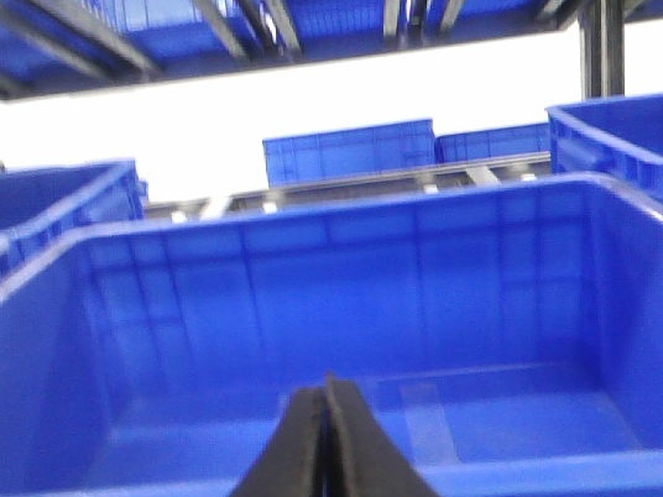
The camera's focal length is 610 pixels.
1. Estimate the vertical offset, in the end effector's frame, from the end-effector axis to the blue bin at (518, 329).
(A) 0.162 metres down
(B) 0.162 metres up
A
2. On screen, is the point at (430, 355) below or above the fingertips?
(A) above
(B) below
A
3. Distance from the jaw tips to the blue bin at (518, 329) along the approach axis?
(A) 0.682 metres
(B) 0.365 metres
B
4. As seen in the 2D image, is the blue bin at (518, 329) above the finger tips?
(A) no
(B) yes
B
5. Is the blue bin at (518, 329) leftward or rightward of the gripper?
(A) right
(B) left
A
